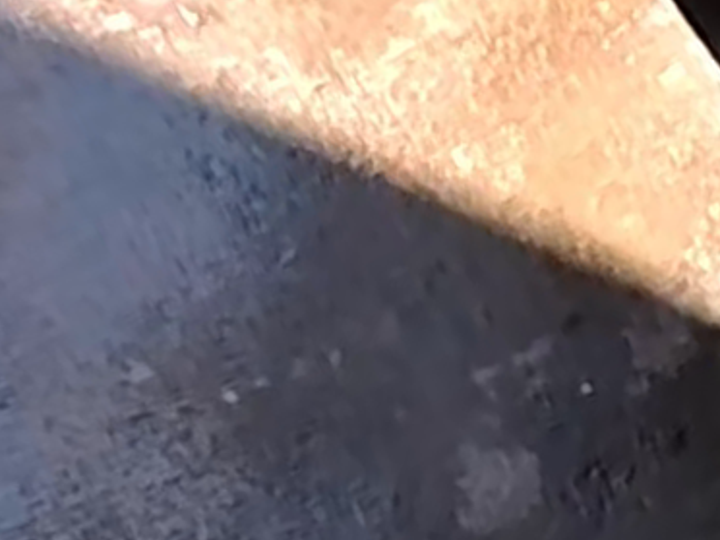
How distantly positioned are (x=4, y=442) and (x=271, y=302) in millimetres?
222

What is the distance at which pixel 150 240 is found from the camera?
1.12 m

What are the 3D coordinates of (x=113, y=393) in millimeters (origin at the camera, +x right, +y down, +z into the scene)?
(-177, 89, 1025)

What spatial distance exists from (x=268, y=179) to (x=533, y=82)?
0.26m

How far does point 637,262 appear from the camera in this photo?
1.12 m

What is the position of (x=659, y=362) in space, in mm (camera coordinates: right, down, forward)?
(219, 68, 1052)

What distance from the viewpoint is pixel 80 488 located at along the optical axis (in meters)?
0.98

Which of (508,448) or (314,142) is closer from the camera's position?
(508,448)

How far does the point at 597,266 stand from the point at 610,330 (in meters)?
0.07

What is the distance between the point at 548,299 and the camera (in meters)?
1.09

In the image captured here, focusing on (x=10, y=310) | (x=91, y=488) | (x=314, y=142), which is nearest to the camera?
(x=91, y=488)

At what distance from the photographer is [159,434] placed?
1002mm

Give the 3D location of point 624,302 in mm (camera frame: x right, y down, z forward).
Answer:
(199, 25, 1085)

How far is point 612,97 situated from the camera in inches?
49.32

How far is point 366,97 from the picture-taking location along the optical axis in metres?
1.25

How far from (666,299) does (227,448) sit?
14.01 inches

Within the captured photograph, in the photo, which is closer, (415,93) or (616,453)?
(616,453)

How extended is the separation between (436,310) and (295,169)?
0.19 meters

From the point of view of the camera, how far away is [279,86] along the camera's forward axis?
1258 millimetres

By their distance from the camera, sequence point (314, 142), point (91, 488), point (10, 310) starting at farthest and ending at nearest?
point (314, 142) → point (10, 310) → point (91, 488)

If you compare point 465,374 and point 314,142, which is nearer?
point 465,374

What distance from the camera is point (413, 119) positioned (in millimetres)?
1233

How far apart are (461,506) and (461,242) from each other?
0.788ft
